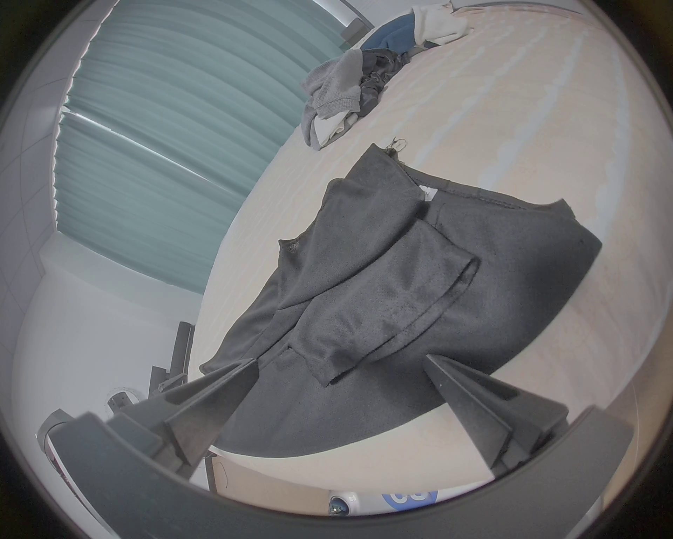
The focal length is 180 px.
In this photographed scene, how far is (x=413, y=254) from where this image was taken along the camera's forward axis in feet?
0.366

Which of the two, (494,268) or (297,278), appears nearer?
(494,268)

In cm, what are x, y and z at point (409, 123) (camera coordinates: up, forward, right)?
(18.1, 17.9, 9.2)

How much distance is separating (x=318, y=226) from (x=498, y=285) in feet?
0.549

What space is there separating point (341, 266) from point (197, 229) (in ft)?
6.614

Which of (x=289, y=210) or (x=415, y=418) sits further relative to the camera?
(x=289, y=210)

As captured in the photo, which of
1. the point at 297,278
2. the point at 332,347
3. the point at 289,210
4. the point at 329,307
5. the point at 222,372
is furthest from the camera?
the point at 289,210

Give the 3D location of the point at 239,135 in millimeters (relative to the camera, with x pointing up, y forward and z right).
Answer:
(1028, 1102, -744)

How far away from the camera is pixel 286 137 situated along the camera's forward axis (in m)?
1.212

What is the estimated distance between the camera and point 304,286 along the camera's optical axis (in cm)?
17.7

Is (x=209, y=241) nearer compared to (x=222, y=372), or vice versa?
(x=222, y=372)

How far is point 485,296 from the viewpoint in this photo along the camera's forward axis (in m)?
0.075

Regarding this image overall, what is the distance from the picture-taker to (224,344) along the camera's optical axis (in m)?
0.333

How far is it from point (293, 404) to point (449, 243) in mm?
182

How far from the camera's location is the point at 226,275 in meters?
0.631

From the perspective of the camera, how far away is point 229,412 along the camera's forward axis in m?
0.060

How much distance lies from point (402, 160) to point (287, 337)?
0.227m

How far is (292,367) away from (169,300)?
2.639m

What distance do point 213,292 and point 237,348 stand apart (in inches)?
24.90

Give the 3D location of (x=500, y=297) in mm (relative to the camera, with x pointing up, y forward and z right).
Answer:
(-14, 70, 81)

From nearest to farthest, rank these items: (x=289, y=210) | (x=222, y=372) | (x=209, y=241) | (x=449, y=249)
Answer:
(x=222, y=372)
(x=449, y=249)
(x=289, y=210)
(x=209, y=241)

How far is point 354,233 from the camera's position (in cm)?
15.4

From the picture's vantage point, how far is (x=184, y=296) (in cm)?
197.8
